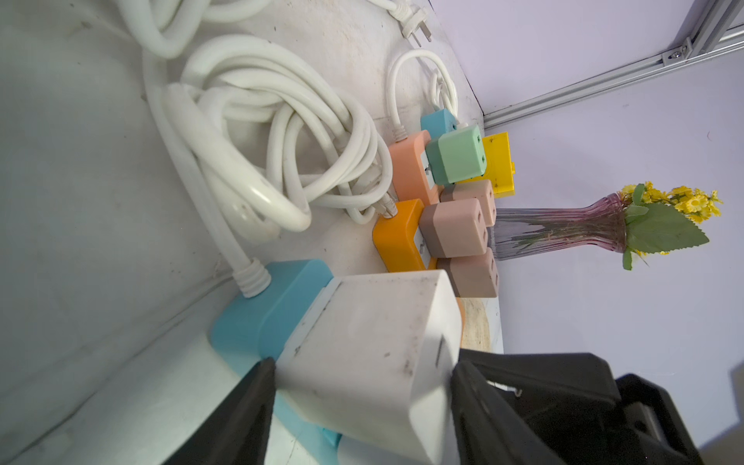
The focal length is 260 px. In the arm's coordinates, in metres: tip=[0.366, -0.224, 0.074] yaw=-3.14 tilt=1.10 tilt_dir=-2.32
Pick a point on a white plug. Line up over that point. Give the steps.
White plug: pixel (362, 322)
Where the gripper would land: (366, 376)
Error right in the picture: about -0.008 m
Error up in the picture: about 0.018 m
Picture right, in the arm's axes = (cos(yaw), sin(yaw)) = (cos(-3.14), sin(-3.14)) = (-1.000, -0.002)
Picture up, in the arm's axes = (-sin(yaw), cos(yaw)) = (0.002, -1.000)
Move = error right * picture right + error up * picture up = -0.008 * (-1.000, -0.002) + 0.018 * (0.002, -1.000) = (0.008, -0.018) m
New position = tip + move = (0.366, -0.224) + (0.008, -0.018) = (0.374, -0.242) m
Length of the move = sqrt(0.008^2 + (-0.018)^2) = 0.01970 m
Already lined up (within 0.02 m)? 0.01970 < 0.02, so yes
